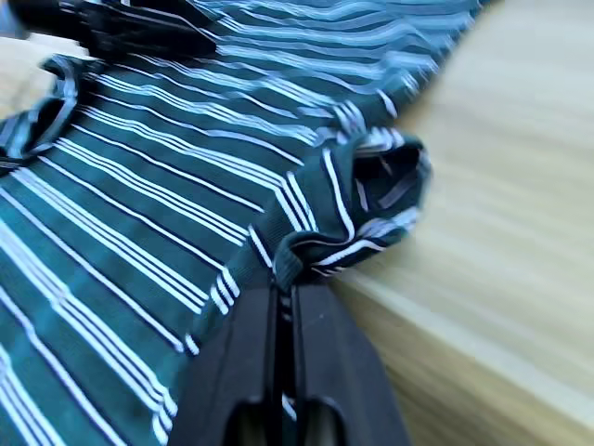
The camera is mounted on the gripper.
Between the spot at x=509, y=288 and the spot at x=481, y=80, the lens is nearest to the spot at x=509, y=288.
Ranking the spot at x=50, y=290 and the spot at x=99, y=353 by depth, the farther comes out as the spot at x=50, y=290.
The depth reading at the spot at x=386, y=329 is 11.4 cm.
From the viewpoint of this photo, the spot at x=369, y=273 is 12.5 cm away.
